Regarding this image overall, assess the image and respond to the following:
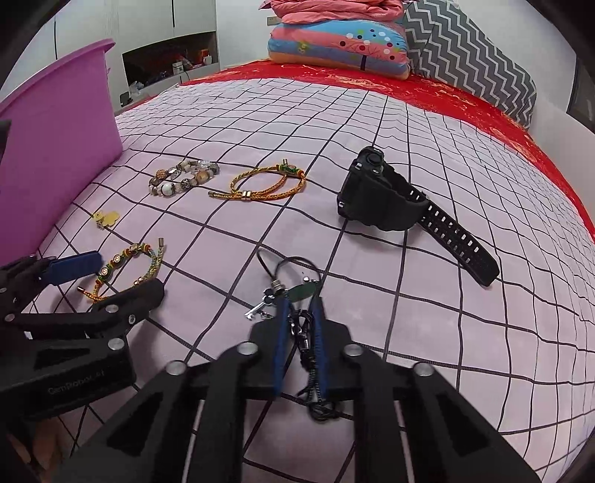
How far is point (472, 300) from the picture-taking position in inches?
4.78

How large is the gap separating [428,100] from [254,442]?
852mm

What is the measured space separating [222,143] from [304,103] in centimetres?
20.0

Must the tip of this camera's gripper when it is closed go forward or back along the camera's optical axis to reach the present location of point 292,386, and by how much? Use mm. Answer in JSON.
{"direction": "back", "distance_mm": 34}

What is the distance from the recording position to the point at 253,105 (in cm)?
33.1

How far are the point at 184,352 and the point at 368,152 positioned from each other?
165mm

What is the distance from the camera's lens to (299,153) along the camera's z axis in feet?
0.717

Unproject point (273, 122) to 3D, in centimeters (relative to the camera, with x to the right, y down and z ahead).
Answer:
(-3.5, -18.0, 27.6)

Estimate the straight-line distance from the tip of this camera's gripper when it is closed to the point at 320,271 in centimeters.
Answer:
2.9

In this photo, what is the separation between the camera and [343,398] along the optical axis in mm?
62

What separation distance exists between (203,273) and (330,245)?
0.083 m

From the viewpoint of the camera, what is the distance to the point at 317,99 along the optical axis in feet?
1.179

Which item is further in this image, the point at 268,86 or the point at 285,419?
the point at 268,86

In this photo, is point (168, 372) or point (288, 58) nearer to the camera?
point (168, 372)

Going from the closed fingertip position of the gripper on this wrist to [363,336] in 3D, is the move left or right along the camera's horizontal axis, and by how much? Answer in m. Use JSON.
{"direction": "right", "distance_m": 0.033}

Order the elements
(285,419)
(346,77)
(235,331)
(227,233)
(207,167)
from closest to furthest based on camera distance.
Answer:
(285,419)
(235,331)
(227,233)
(207,167)
(346,77)

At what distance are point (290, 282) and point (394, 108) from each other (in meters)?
0.437

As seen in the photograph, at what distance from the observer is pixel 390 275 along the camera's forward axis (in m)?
0.136

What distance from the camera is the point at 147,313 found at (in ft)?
0.346

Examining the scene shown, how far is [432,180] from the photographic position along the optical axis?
20.2cm

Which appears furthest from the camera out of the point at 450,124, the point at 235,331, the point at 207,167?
the point at 450,124

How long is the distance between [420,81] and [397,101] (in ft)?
2.701

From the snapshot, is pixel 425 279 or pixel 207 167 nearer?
pixel 425 279

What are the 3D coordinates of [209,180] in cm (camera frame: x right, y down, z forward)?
(-8.3, -6.8, 19.3)

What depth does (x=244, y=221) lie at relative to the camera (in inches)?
6.33

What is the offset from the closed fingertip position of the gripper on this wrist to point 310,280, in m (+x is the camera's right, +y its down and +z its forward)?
(0.006, -0.021, 0.003)

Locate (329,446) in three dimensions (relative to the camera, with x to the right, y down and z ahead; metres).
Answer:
(0.014, 0.088, 0.076)
